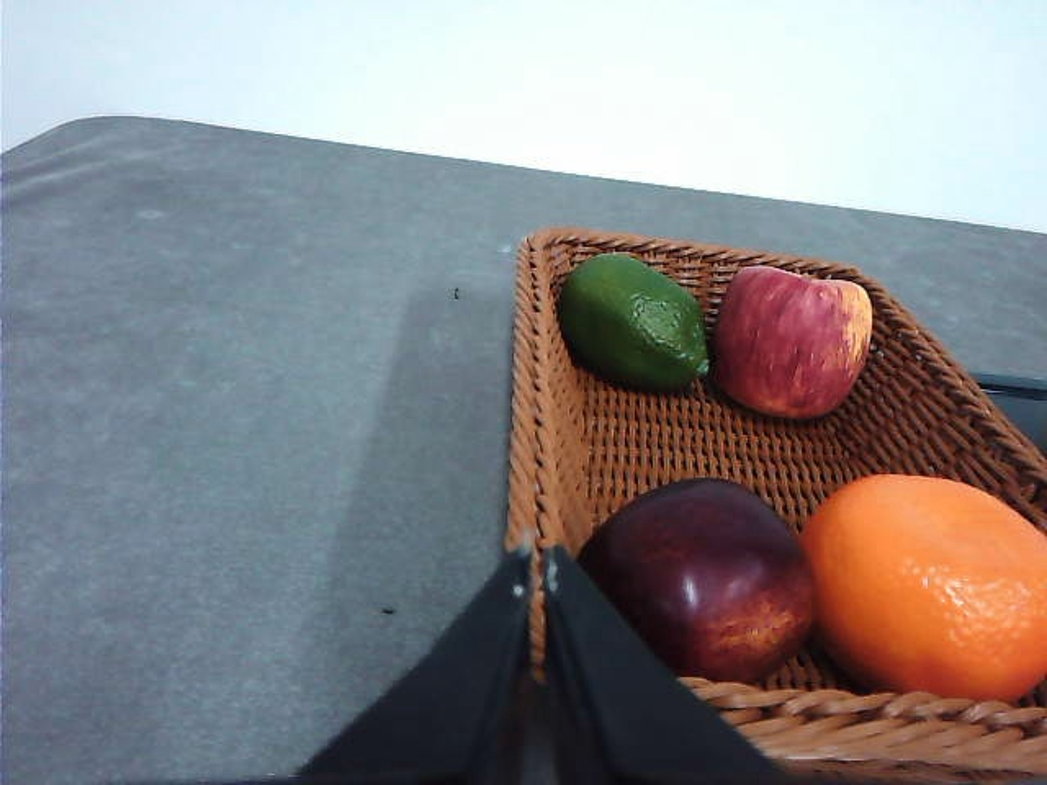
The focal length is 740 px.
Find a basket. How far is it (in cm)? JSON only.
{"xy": [594, 442], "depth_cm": 33.5}
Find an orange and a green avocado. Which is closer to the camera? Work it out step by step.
Orange: at (928, 568), depth ≈ 21.1 cm
Green avocado: at (630, 322), depth ≈ 35.0 cm
Compare the depths: 21.1 < 35.0
Answer: orange
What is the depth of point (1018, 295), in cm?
60.2
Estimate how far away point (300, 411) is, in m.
0.344
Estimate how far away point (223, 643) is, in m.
0.237
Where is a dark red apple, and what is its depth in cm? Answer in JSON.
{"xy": [699, 565], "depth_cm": 19.9}
